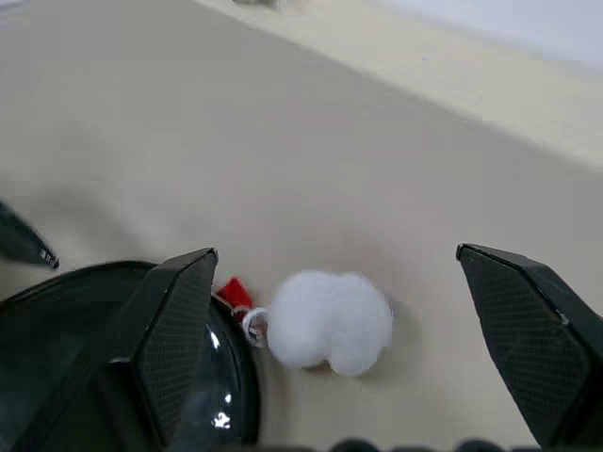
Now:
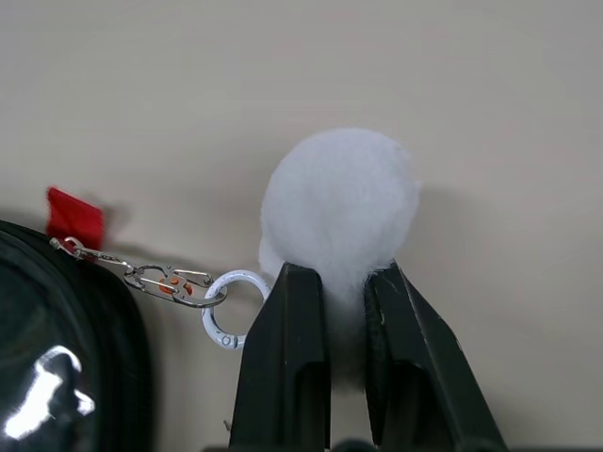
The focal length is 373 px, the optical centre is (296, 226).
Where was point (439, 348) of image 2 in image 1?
on the gripper
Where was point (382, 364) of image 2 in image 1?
on the gripper
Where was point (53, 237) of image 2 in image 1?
[220, 306]
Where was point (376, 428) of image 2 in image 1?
on the gripper
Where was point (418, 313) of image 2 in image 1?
on the gripper
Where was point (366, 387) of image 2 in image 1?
on the gripper
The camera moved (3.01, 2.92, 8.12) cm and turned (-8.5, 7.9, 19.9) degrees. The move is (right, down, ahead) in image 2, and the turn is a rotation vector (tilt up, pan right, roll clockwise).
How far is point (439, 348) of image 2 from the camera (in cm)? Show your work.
Match in image 1: it moves with the camera, so can't triangulate
Estimated depth ≈ 6.3 cm
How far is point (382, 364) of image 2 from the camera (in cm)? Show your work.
Match in image 1: it moves with the camera, so can't triangulate
Estimated depth ≈ 6.3 cm
